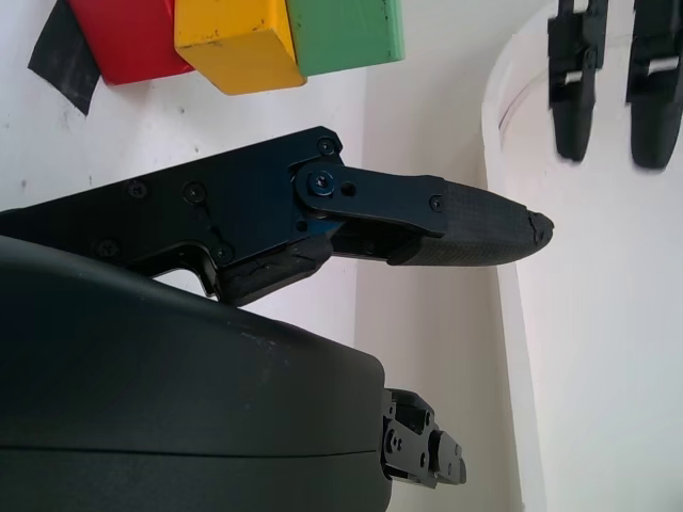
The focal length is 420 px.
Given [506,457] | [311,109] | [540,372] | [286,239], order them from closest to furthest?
[286,239], [311,109], [506,457], [540,372]

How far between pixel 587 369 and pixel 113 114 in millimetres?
816

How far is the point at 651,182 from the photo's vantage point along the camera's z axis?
884 millimetres

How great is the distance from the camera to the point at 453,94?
109.7 centimetres

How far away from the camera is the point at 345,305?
68.4 cm

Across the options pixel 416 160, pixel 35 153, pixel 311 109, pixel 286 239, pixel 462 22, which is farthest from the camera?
pixel 462 22

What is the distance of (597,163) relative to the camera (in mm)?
942

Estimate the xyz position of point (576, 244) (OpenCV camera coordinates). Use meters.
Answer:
(0.467, -0.025, 0.861)

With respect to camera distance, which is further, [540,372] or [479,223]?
[540,372]

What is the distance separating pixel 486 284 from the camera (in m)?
0.79

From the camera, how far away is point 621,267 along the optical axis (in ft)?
2.68

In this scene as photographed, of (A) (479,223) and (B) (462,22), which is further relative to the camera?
(B) (462,22)

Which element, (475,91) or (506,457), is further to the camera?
(475,91)

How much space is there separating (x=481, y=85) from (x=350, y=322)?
75.8 centimetres

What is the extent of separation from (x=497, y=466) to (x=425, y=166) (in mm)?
650

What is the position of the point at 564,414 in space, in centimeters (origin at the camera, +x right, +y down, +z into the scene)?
(37.2, 27.5, 72.5)

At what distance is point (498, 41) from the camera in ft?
3.72

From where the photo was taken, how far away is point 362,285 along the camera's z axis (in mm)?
821

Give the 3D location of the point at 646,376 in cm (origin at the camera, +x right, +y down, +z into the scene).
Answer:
(51.8, 20.9, 72.8)

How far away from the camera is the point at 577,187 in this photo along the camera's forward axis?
3.037ft

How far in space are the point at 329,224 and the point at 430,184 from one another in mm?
27

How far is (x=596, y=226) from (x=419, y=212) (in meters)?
0.92

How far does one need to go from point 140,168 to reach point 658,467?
855 millimetres
